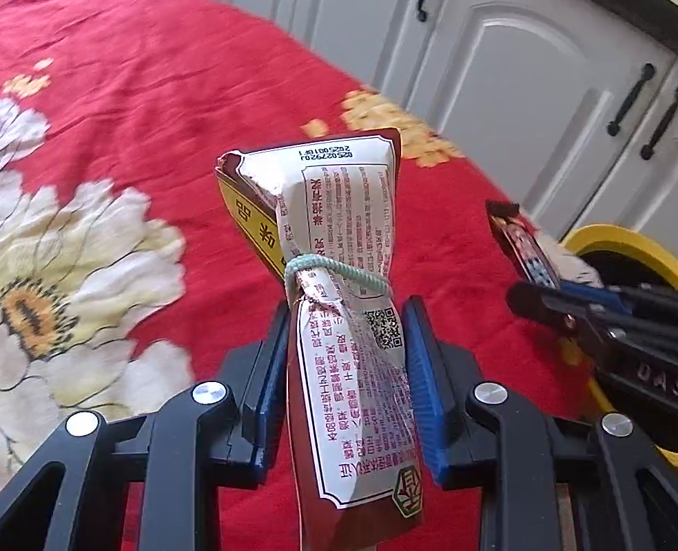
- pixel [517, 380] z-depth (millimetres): 182
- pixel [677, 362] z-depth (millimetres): 104
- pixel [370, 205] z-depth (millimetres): 115
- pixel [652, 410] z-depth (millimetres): 122
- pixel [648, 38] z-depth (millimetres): 394
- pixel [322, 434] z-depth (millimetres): 82
